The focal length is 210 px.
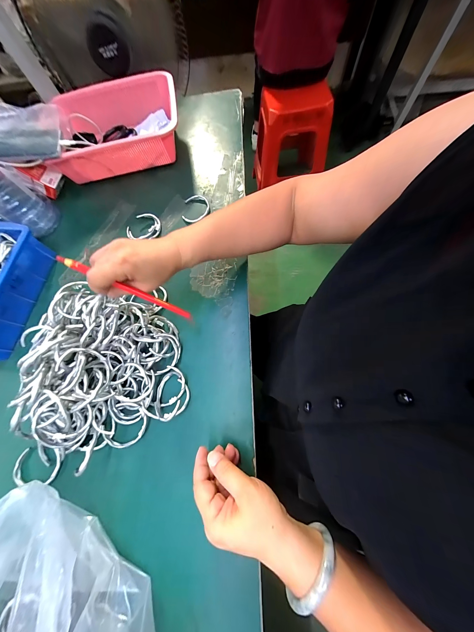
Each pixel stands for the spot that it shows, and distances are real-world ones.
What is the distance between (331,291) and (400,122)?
6.713 ft

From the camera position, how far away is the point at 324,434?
196 mm

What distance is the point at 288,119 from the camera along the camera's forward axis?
0.928 m

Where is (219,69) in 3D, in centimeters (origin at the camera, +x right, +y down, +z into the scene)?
(-12.4, -174.8, 150.2)

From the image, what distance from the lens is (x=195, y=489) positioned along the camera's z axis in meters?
0.227

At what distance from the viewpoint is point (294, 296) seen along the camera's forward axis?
3.621 feet

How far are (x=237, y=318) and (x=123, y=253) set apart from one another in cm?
18.6

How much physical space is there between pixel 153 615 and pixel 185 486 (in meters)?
0.118

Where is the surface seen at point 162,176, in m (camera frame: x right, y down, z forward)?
(-0.171, -0.321, 0.486)

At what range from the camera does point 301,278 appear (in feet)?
3.825

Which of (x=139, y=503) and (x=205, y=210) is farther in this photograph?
(x=205, y=210)

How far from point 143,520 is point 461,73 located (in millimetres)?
3078

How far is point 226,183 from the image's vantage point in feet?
1.491

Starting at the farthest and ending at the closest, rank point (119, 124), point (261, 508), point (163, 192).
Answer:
point (119, 124) > point (163, 192) > point (261, 508)

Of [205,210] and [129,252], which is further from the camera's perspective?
[205,210]

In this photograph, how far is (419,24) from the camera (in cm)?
123.7

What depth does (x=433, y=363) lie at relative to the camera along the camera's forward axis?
0.146 m

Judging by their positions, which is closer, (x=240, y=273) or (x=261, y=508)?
(x=261, y=508)

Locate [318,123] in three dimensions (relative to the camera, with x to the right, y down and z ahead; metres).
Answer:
(0.386, -0.907, 1.000)

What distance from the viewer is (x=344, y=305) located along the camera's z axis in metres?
0.201

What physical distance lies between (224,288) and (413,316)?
26.7 cm

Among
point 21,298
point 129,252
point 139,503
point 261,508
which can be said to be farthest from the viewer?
point 21,298

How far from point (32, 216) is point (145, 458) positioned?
1.706 feet
